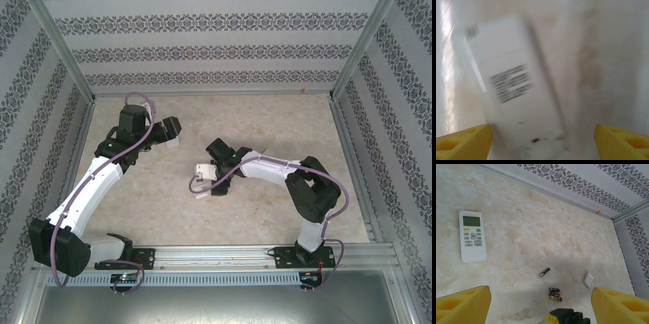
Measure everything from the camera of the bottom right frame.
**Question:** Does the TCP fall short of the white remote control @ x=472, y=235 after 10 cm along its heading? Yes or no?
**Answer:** yes

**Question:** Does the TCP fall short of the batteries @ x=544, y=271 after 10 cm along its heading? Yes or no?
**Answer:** yes

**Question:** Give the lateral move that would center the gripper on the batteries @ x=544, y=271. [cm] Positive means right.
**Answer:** +1

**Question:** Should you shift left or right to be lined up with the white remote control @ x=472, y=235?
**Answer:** left

